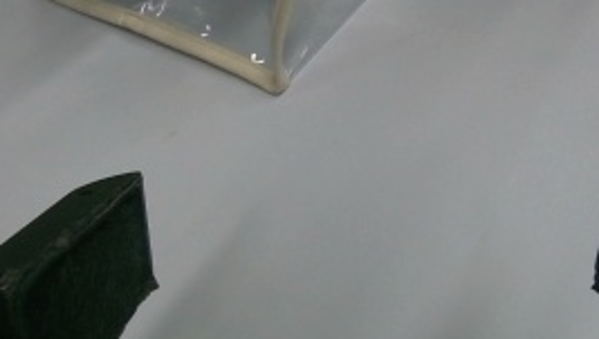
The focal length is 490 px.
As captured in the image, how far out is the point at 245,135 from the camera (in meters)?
0.245

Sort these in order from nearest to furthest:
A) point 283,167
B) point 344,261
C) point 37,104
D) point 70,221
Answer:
1. point 70,221
2. point 344,261
3. point 283,167
4. point 37,104

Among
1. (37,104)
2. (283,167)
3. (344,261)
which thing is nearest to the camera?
(344,261)

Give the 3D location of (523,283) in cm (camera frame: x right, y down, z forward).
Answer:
(8.9, 4.5, 18.8)

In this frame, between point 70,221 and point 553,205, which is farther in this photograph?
point 553,205

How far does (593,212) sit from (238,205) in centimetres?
15.6

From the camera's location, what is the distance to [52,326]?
0.068 meters

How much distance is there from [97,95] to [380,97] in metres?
0.152

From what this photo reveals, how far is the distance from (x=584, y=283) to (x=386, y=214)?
8.3 cm

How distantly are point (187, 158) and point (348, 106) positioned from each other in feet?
0.279

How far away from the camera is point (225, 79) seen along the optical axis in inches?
10.60

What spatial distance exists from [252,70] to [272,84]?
1.6 centimetres

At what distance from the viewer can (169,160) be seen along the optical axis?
24.0 cm

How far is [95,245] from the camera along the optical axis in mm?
76

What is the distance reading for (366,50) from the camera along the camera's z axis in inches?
10.78

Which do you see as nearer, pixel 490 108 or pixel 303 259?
pixel 303 259

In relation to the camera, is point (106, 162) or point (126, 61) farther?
point (126, 61)

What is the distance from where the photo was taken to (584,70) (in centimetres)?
25.2

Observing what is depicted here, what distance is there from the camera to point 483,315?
18.3 cm

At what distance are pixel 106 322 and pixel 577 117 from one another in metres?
0.234

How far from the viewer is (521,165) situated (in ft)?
0.724

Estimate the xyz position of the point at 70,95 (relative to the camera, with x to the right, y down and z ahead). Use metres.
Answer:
(-0.124, -0.040, 0.271)

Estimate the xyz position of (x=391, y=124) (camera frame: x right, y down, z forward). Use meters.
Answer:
(0.046, -0.023, 0.242)
